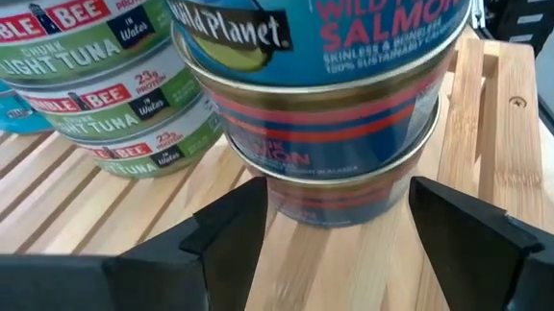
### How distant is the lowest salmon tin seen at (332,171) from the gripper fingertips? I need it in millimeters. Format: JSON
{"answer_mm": 19}

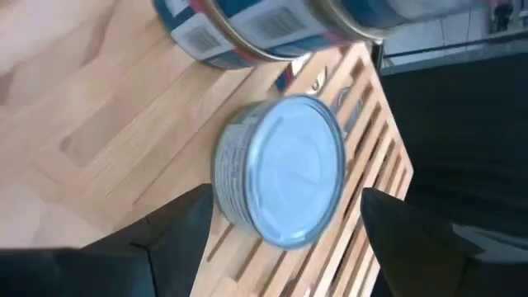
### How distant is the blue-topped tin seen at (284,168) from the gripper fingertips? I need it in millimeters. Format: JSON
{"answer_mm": 33}

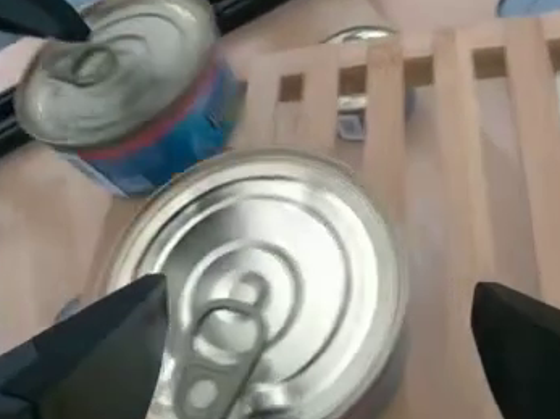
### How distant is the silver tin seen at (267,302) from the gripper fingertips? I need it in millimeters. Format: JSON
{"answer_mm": 30}

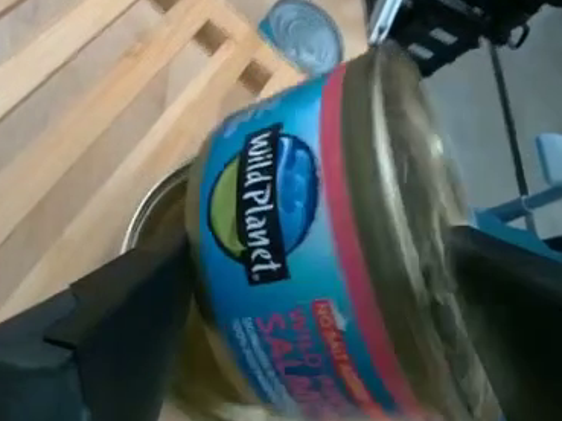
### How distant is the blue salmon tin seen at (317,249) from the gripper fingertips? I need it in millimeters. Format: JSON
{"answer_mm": 24}

